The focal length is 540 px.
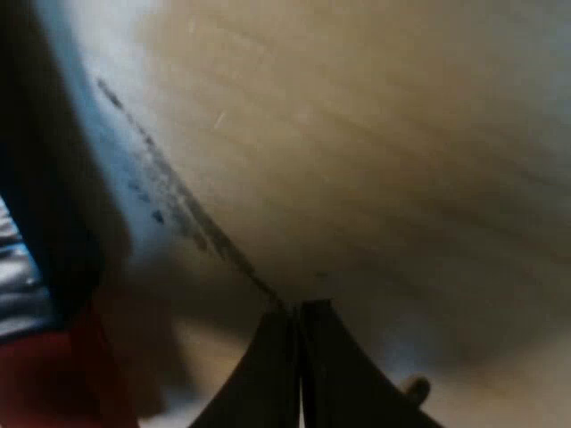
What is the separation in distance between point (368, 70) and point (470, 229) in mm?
43

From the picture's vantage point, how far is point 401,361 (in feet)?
0.448

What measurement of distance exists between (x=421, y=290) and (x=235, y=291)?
44 mm

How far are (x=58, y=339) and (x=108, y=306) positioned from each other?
27 millimetres

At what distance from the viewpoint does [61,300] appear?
0.323ft

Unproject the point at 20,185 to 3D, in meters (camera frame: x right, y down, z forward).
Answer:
(-0.049, -0.007, 0.098)

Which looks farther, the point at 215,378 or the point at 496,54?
the point at 215,378

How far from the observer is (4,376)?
0.099m

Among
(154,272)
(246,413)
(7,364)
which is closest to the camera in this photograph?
(246,413)

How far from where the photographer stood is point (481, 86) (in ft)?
0.364

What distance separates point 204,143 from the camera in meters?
0.112

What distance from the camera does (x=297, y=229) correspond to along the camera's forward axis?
0.395 ft

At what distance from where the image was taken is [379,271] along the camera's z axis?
0.126 meters

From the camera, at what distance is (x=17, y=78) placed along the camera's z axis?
0.104 m

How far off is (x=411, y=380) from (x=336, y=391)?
67 mm

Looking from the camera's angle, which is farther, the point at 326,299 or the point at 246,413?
the point at 326,299

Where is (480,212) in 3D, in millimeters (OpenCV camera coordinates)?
(42, -2, 122)

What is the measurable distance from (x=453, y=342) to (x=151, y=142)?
86 mm

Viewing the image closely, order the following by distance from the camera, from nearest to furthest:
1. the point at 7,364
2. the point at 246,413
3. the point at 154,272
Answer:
the point at 246,413
the point at 7,364
the point at 154,272

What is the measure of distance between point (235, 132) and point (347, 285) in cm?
4.4

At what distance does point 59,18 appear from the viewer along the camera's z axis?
0.101m

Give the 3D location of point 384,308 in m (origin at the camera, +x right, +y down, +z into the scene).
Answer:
(0.022, 0.020, 0.130)

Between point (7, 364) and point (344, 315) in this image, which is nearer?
point (7, 364)
